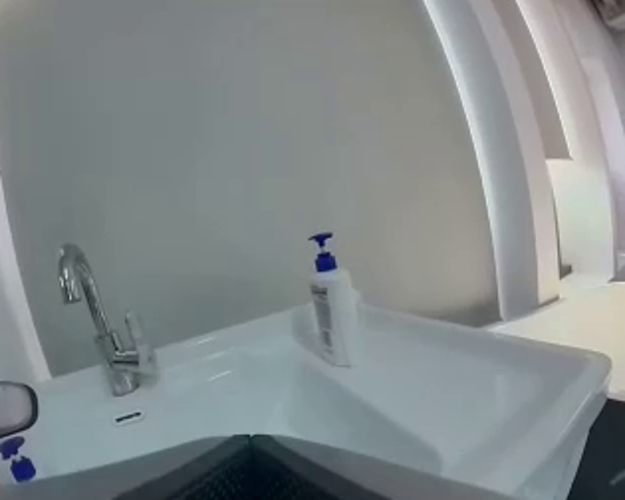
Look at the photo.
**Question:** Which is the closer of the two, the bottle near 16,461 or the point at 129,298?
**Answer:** bottle near 16,461

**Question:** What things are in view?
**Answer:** A white sink, a chrome faucet, a white pump bottle with a blue top, and a grey wall.

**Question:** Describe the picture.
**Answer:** A white pump bottle with a blue top stands on a white sink with a chrome faucet, in front of a plain grey wall.

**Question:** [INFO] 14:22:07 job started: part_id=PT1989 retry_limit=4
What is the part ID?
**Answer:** The part ID is PT1989.

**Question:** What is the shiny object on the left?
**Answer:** a chrome faucet

